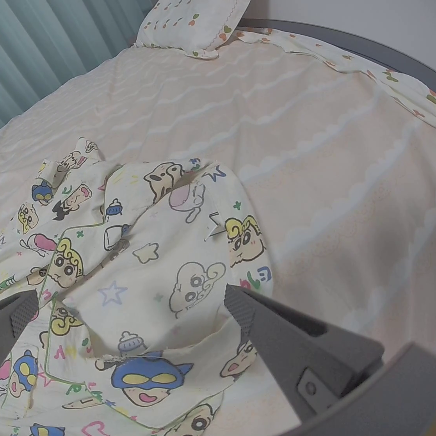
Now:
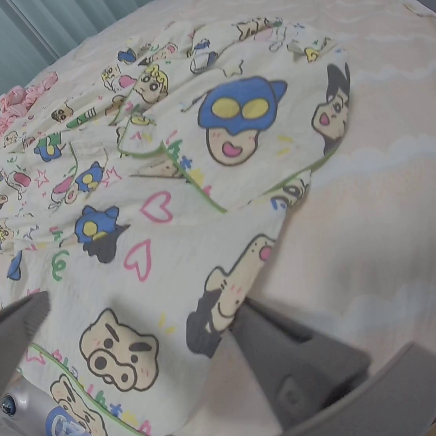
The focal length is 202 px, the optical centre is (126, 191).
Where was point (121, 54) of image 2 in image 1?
[35, 188]
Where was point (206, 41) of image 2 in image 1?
[118, 203]
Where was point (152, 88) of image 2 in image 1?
[68, 272]
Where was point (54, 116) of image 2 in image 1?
out of view
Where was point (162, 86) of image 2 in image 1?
[77, 270]
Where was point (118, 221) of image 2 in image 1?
out of view
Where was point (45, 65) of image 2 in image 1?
out of view
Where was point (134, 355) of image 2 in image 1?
out of view
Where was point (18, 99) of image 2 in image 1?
out of view
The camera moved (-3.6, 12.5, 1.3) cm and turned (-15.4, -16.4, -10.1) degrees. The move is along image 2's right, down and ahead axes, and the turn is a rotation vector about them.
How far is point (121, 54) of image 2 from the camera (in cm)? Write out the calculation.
Match in image 1: (35, 188)
Lens distortion: too large to triangulate
Depth ≈ 29.6 cm
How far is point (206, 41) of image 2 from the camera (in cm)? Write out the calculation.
Match in image 1: (118, 203)
Lens distortion: too large to triangulate
Depth ≈ 17.6 cm
